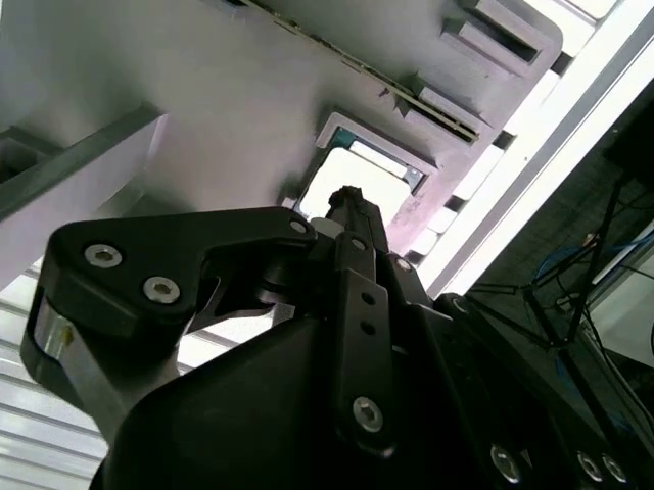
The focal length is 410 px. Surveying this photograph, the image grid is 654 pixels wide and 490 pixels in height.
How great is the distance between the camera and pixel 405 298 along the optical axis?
112mm

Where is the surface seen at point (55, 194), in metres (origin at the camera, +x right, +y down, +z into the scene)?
(-0.083, -0.015, 0.124)

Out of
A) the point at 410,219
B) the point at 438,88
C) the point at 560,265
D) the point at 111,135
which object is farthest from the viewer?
the point at 560,265

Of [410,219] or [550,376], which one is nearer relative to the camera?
[410,219]

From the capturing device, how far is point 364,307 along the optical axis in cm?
9.2

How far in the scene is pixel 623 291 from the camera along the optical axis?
1099mm

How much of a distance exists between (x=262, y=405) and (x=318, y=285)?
4.9cm

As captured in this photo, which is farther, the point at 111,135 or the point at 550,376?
the point at 550,376

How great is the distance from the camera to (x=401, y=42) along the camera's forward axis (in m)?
0.171

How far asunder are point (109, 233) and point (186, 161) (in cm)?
13.1

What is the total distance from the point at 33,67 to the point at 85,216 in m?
0.087

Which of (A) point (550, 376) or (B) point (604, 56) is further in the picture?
(A) point (550, 376)

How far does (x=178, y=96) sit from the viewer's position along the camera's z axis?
0.187 metres

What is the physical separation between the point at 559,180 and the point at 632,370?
5.161ft

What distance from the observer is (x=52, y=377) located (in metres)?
0.082

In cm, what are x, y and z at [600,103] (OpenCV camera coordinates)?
(12.8, -6.4, 18.6)

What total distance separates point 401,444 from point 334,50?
0.139m

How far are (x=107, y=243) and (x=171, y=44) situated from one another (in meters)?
0.132

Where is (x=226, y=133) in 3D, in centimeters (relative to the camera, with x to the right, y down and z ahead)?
(-4.8, -5.2, 19.5)

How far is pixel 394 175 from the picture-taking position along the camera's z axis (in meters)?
0.189

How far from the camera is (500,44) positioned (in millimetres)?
149

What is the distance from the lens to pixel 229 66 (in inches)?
7.05

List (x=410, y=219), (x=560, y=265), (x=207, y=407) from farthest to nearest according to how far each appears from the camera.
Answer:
1. (x=560, y=265)
2. (x=410, y=219)
3. (x=207, y=407)
